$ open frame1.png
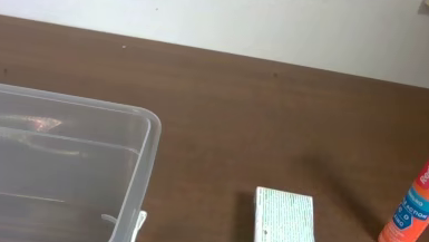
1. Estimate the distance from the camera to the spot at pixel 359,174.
From the viewpoint of this photo, the spot at pixel 359,174 is 39.8 cm away.
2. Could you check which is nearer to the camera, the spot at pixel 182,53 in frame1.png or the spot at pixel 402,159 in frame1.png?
The spot at pixel 182,53 in frame1.png and the spot at pixel 402,159 in frame1.png differ in depth, and the closer of them is the spot at pixel 402,159 in frame1.png.
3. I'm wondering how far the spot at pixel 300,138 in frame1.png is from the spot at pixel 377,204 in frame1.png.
As the crow flies, the spot at pixel 377,204 in frame1.png to the spot at pixel 300,138 in frame1.png is 12.2 cm.
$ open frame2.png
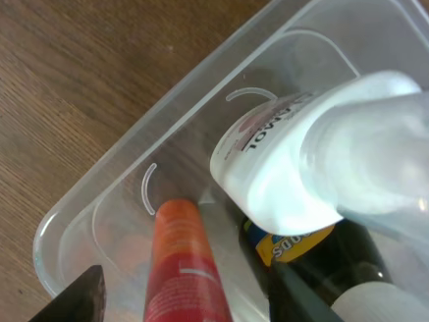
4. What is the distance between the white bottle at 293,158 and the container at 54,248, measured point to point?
The container at 54,248 lies at a distance from the white bottle at 293,158 of about 7.4 cm.
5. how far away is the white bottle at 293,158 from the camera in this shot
Measured from the camera, the white bottle at 293,158 is 9.4 cm away.
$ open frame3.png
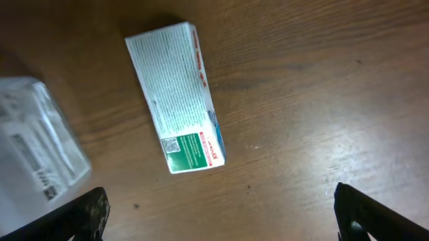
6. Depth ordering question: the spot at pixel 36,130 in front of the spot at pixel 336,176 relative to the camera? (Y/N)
Y
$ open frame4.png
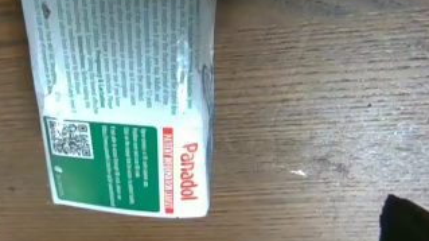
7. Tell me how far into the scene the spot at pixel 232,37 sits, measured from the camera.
The estimated depth of the spot at pixel 232,37 from the camera is 14.1 cm.
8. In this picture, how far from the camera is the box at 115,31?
From where the picture was taken, the box at 115,31 is about 10.6 cm away.
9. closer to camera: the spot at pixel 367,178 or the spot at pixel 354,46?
Comparing how far the spot at pixel 367,178 and the spot at pixel 354,46 are from the camera, the nearer is the spot at pixel 354,46.
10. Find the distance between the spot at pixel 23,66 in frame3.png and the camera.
The estimated depth of the spot at pixel 23,66 in frame3.png from the camera is 20.1 cm.
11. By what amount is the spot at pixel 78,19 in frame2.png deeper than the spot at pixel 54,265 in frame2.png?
The range offset of the spot at pixel 78,19 in frame2.png beyond the spot at pixel 54,265 in frame2.png is 8.2 cm.
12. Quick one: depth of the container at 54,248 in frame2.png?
The distance from the camera to the container at 54,248 in frame2.png is 8.8 cm.
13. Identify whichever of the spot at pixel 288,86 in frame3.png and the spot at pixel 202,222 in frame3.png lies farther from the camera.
For the spot at pixel 288,86 in frame3.png versus the spot at pixel 202,222 in frame3.png, the deeper object is the spot at pixel 202,222 in frame3.png.
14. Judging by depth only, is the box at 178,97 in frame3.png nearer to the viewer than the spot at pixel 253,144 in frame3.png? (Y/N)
Y
